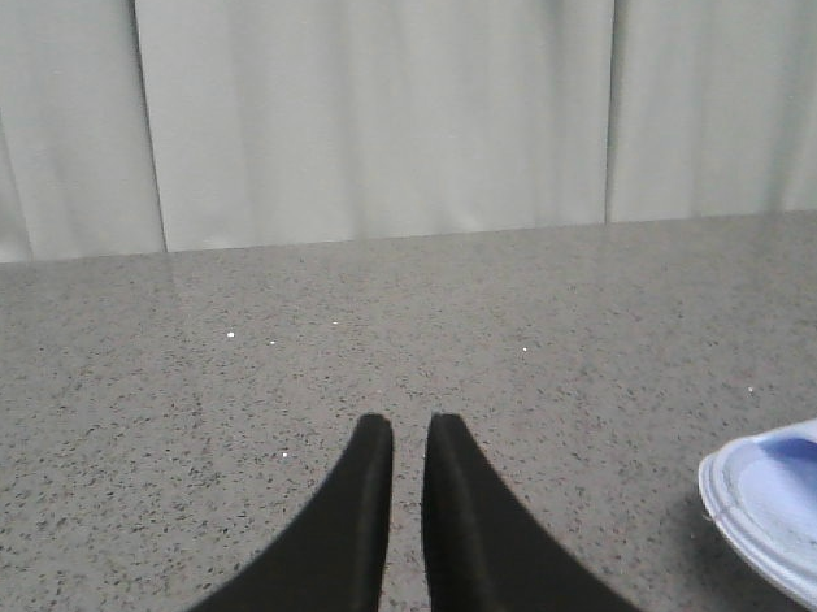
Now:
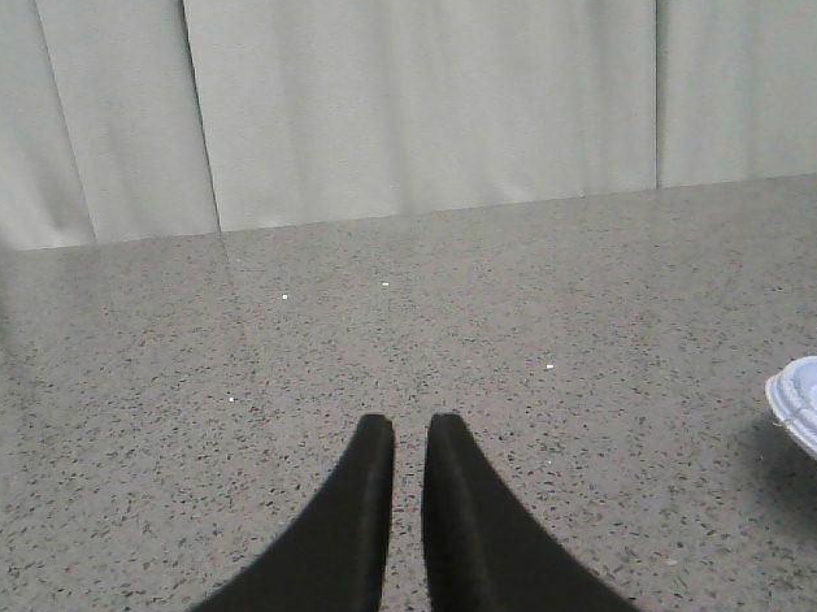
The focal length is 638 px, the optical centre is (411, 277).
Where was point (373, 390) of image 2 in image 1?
[318, 451]
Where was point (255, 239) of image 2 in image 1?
[202, 263]
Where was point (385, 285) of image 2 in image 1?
[334, 324]
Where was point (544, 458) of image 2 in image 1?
hidden
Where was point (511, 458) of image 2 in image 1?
hidden
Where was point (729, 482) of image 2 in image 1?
[660, 563]
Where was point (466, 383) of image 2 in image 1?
[412, 444]
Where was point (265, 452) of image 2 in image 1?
[204, 523]
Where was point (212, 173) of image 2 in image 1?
[159, 192]
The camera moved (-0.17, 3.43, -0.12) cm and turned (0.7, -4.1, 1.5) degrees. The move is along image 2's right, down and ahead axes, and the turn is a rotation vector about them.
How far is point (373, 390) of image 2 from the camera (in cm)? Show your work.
Same point in image 1: (318, 451)
Lens distortion: small
With the camera's turn undone = (318, 451) rotated by (-0.7, 4.1, -1.5) degrees = (369, 460)
Disparity in y = 460 - 390 = 70 px
Pixels from centre = 460 - 277 = 183 px
Depth = (focal length * move down - pixels from centre * move ahead) / disparity = (638 * 3.43 - 183 * (-0.12)) / 70 = (2188.34 - (-21.96)) / 70 = 2210.3 / 70 = 31.6 cm
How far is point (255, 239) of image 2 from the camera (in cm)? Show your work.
Same point in image 1: (202, 263)
Lens distortion: small
With the camera's turn undone = (202, 263) rotated by (-0.7, 4.1, -1.5) degrees = (251, 276)
Disparity in y = 276 - 239 = 37 px
Pixels from centre = 276 - 277 = -1 px
Depth = (focal length * move down - pixels from centre * move ahead) / disparity = (638 * 3.43 - (-1) * (-0.12)) / 37 = (2188.34 - 0.12) / 37 = 2188.22 / 37 = 59.1 cm
